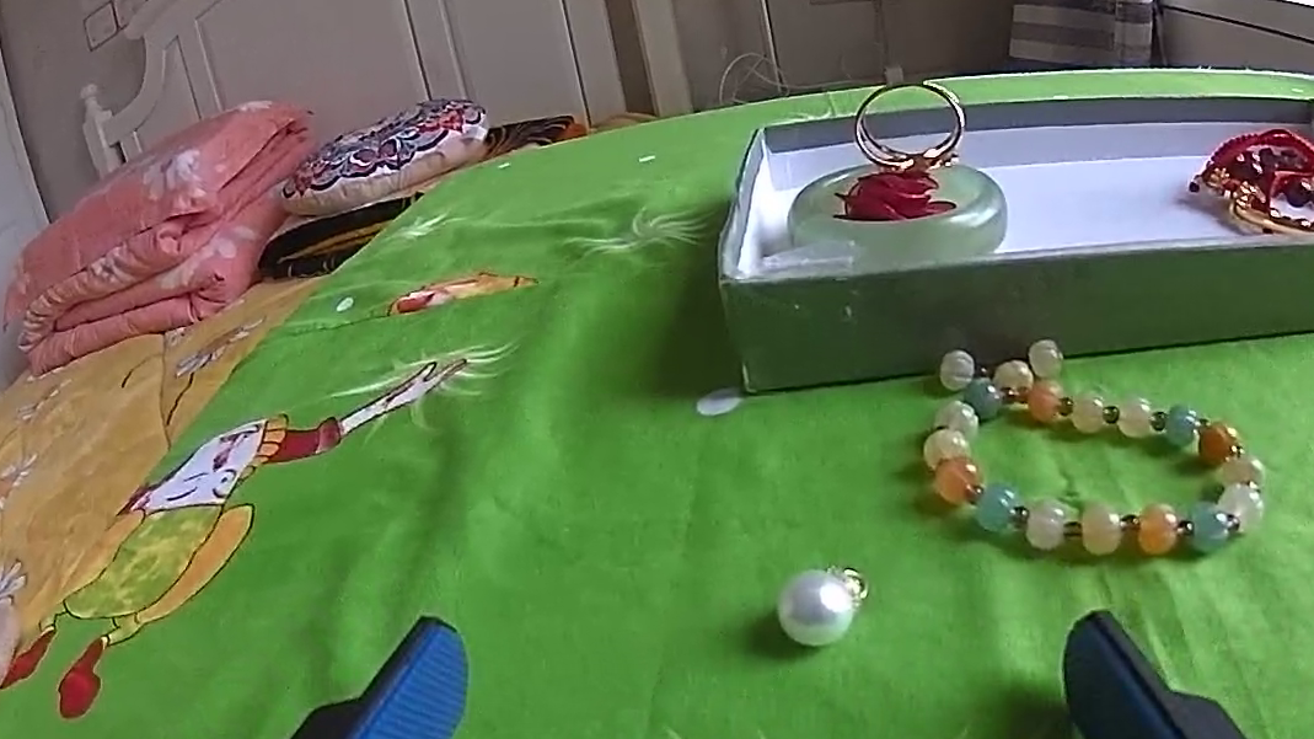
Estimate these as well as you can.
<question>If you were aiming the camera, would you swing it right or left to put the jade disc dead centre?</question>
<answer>right</answer>
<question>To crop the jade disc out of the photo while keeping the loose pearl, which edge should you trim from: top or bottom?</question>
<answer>top</answer>
